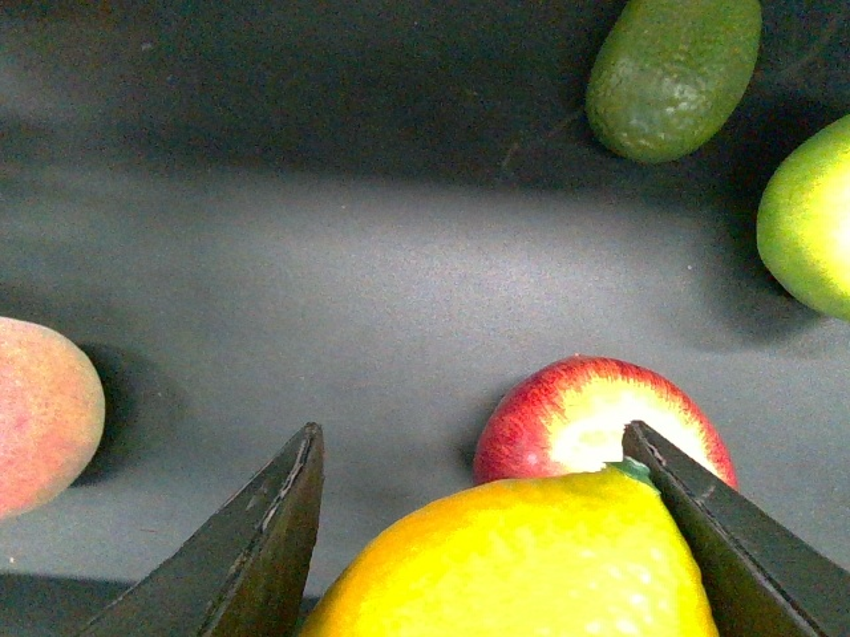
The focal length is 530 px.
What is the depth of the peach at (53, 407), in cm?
19.0
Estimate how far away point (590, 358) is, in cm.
18.3
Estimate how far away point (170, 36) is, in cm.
25.9
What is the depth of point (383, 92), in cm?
25.5
